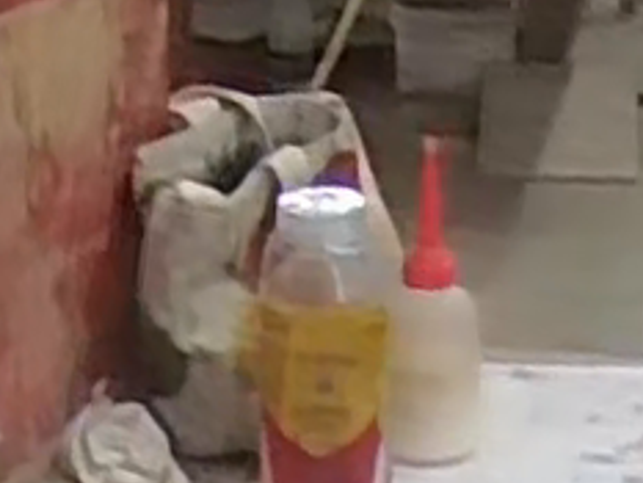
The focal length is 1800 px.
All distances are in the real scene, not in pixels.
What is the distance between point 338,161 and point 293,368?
0.20 metres

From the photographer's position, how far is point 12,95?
36.78 inches

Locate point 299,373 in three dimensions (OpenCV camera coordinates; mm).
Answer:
(-11, 66, 890)

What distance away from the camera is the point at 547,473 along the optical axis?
102.5cm

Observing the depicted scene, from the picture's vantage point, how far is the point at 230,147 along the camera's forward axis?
42.34 inches

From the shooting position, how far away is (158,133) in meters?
1.10

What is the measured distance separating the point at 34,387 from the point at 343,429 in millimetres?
191

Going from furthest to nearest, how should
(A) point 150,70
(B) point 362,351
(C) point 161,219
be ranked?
(A) point 150,70 → (C) point 161,219 → (B) point 362,351

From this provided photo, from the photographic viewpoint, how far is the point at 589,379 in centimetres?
113.6

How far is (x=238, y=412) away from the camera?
3.270 ft

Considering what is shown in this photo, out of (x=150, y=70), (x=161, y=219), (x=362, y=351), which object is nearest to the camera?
(x=362, y=351)

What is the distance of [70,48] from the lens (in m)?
0.98

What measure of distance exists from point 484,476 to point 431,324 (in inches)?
3.56

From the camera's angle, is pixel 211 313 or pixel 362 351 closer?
pixel 362 351

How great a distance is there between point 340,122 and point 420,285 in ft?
0.35

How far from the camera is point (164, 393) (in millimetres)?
1021

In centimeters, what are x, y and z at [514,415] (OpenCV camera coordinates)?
(11.8, 10.6, 110.0)

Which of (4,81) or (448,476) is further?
(448,476)

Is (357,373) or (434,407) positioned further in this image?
(434,407)

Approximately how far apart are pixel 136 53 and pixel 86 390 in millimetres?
202

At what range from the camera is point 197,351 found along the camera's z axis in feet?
3.26

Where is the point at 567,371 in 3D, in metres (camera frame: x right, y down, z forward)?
(0.156, 0.082, 1.147)

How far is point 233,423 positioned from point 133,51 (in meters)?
0.23
